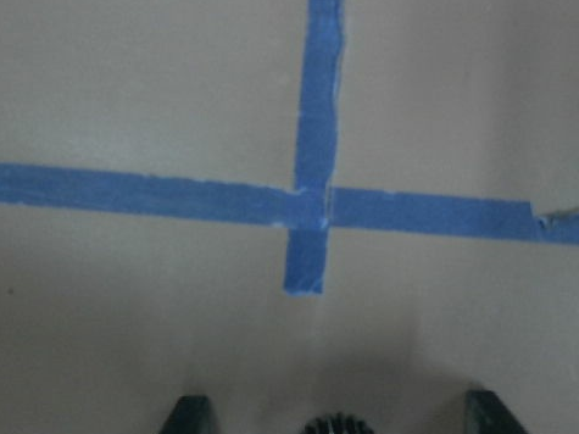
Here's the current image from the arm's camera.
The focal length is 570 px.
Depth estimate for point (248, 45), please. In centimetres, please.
13.5 centimetres.
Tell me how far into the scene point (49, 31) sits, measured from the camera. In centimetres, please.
13.4 centimetres.
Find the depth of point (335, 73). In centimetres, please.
13.6 centimetres.
